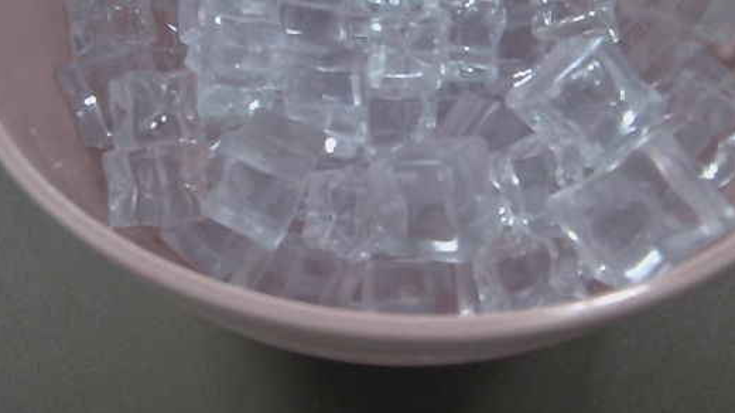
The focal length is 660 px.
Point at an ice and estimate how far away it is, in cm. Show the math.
Location: (642, 214)
Endpoints: (579, 252), (697, 178)
Size in pixels = sqrt((697 - 579)**2 + (252 - 178)**2) = 139 px
Physical size ~ 2.7 cm
Depth = focal length * physical size / size in pixels = 660 * 2.7 / 139 = 12.8 cm
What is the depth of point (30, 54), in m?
0.163
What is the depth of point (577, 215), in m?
0.138
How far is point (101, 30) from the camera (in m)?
0.182
